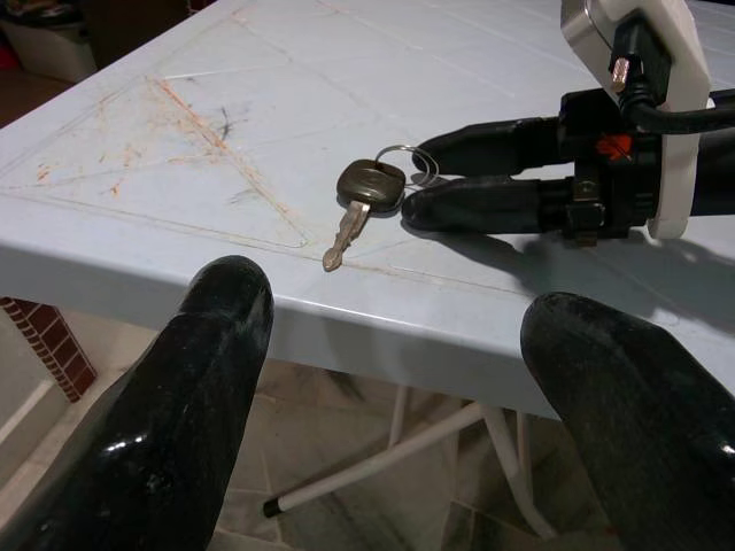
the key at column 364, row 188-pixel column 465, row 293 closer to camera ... Pixel column 465, row 293.
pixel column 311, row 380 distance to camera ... 94.9 cm.
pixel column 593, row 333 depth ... 7.8 cm.
